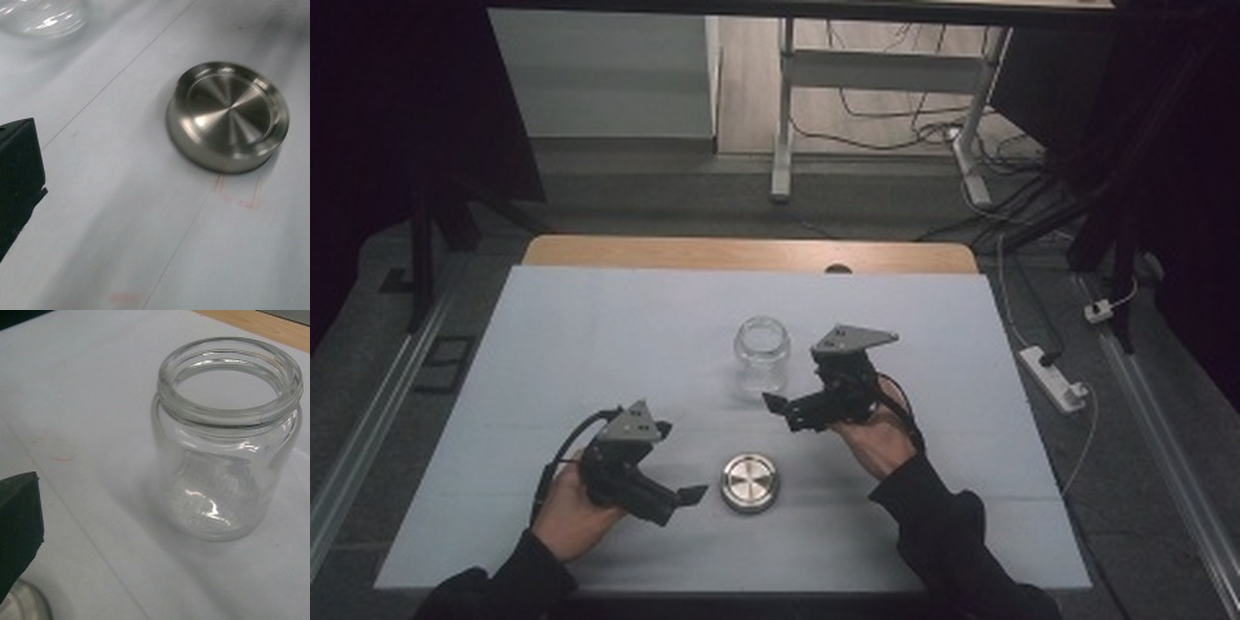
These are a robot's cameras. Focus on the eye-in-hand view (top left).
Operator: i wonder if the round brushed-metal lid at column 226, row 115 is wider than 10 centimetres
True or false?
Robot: false
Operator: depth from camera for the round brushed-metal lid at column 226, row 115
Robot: Somewhere near 170 millimetres.
